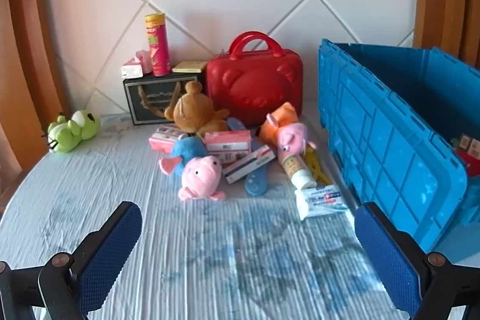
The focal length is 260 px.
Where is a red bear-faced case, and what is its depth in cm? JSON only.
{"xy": [250, 84], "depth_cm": 73.9}
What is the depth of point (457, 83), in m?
0.53
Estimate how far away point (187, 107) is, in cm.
67.8
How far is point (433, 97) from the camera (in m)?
0.64
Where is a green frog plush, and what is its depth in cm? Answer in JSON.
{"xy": [64, 135], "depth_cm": 71.0}
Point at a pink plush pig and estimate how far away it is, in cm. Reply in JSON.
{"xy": [201, 175], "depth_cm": 53.9}
